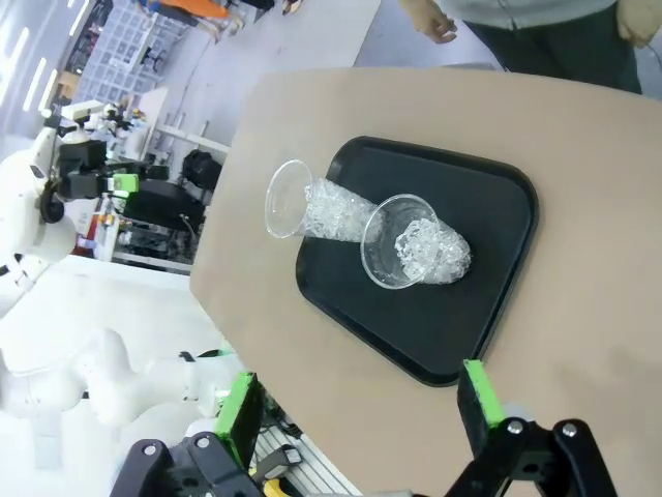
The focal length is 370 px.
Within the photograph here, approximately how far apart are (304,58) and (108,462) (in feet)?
9.714

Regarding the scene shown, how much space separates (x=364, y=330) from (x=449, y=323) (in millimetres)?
125

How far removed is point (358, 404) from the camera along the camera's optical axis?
0.482 m

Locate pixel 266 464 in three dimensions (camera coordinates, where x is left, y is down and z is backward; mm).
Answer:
(141, 448, -712)

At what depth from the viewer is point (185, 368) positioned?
2.587 feet

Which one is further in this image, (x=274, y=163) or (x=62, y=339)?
(x=62, y=339)

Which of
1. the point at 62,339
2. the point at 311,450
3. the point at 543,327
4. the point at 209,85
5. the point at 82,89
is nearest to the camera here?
the point at 543,327

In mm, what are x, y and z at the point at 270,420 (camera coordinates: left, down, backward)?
(134, 359, -757)

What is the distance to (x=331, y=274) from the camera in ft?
1.818

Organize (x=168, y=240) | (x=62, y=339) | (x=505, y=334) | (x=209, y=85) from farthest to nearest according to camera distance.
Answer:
(x=209, y=85)
(x=168, y=240)
(x=62, y=339)
(x=505, y=334)

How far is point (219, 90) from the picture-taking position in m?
3.248

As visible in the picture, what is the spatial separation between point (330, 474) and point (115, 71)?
20.393 feet

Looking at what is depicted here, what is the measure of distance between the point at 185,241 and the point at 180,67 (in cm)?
328.6

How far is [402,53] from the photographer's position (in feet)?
5.272

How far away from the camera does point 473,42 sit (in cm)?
131.3

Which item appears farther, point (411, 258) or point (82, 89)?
point (82, 89)

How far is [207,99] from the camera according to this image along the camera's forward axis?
3455 millimetres

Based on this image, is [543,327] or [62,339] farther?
[62,339]

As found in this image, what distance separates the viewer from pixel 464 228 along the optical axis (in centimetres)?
40.9

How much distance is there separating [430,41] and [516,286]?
1.567 m

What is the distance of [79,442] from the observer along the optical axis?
1.647m

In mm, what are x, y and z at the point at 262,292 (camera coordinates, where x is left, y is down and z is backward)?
(129, 64, -680)

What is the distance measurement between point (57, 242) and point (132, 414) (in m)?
0.368
